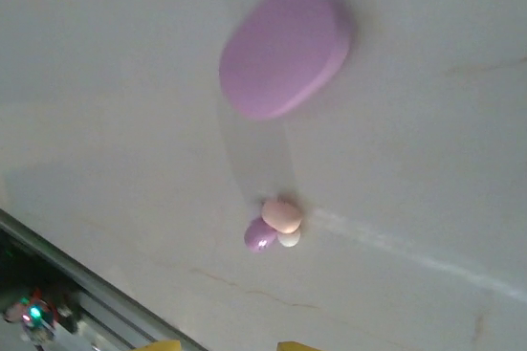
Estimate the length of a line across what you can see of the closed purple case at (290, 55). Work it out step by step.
Real span ≈ 4.2 cm
Edge pixels: (249, 15), (321, 86)
Apparent span = √((321 - 249)² + (86 - 15)²) = 101 px
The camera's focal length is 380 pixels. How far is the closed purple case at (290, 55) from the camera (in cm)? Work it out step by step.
Distance = focal length · real span / apparent span = 380 · 4.2 / 101 = 15.8 cm
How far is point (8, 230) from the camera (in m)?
0.45
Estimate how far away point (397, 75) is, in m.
0.15
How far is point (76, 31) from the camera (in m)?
0.26
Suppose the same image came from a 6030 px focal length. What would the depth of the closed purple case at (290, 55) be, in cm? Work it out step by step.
Distance = focal length · real span / apparent span = 6030 · 4.2 / 101 = 250.8 cm
